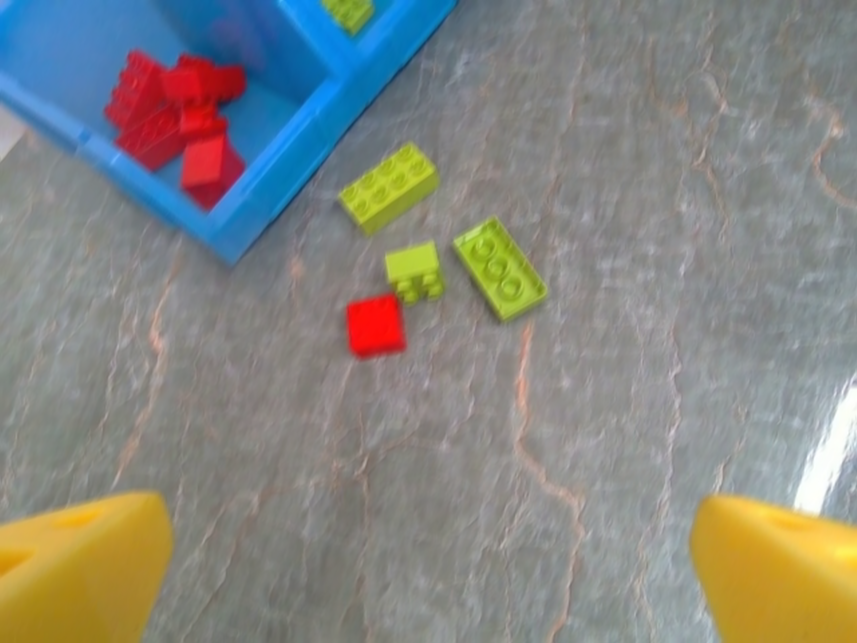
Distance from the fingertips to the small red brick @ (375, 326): 23.1 cm.
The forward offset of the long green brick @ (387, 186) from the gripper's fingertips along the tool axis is 29.3 cm.
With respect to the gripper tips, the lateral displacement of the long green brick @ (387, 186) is 2.9 cm to the left.
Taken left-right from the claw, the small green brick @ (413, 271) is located 1.0 cm to the left.
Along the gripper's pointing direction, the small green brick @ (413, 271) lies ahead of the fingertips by 22.9 cm.
